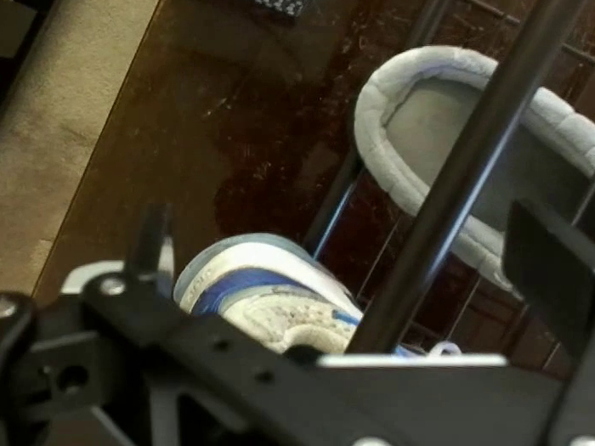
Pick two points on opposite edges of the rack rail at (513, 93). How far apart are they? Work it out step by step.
Actual span ≈ 1.3 cm
Edges: (490, 81), (529, 102)
Span in the image = √((529 − 490)² + (102 − 81)²) = 44 px
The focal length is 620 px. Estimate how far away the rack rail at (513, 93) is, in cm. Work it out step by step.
Distance = focal length × actual span / span in the image = 620 × 1.3 / 44 = 18.3 cm
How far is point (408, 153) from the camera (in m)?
0.332
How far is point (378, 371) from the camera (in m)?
0.095
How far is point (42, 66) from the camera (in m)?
1.311
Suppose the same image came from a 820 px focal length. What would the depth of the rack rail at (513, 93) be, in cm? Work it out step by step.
Distance = focal length × actual span / span in the image = 820 × 1.3 / 44 = 24.2 cm
